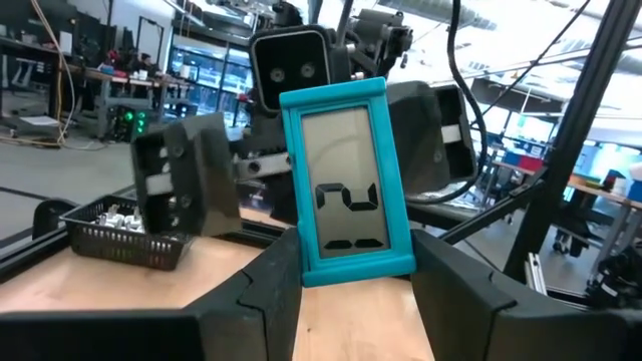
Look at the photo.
Suppose the planner mirrors the frame horizontally. Which side, right or left, holds the basket at 101,242? right
If this photo were cut into a left photo and a right photo, which one, right or left, would the basket at 101,242 mostly be missing from? right
